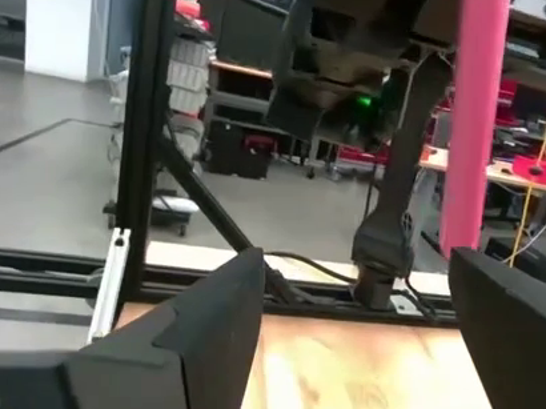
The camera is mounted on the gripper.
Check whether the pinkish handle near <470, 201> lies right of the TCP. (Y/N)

Y

